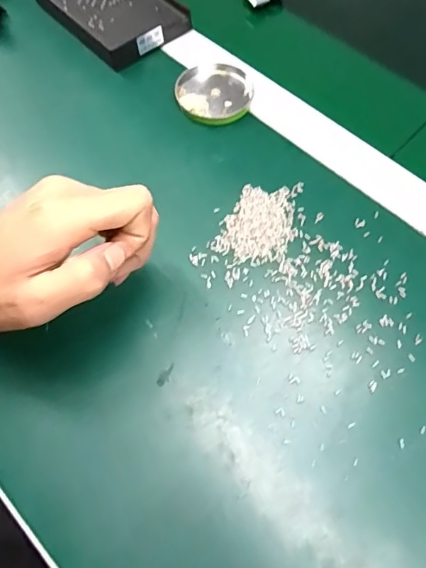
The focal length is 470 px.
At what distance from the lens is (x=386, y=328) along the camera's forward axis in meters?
0.300

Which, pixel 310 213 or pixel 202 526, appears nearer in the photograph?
pixel 202 526

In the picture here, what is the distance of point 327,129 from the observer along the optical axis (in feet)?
1.217

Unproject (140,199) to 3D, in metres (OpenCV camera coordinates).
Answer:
(-0.036, -0.044, 0.239)

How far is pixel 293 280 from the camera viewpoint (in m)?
0.318

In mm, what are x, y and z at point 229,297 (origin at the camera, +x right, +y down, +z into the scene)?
(12, 8, 316)

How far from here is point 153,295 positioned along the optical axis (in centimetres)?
32.0

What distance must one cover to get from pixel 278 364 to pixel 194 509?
9.1 cm

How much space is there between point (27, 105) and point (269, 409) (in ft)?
1.025

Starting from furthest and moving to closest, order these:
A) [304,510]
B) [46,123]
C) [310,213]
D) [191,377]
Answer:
[46,123], [310,213], [191,377], [304,510]

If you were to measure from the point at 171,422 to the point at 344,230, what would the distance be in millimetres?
172

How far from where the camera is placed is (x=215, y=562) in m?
0.262

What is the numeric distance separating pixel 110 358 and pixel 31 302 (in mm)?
90

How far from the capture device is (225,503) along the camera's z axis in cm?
27.1

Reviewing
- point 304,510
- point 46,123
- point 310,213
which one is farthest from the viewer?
point 46,123

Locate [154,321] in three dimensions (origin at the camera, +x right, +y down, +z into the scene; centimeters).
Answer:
(-3.6, 2.2, 31.4)

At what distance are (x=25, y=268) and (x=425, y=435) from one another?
0.780ft

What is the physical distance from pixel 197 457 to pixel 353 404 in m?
0.096

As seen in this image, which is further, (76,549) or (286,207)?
(286,207)

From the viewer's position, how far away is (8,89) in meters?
0.404

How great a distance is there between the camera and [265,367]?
0.972 ft

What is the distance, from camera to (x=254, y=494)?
0.272 m

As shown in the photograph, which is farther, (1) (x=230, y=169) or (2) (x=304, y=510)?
(1) (x=230, y=169)
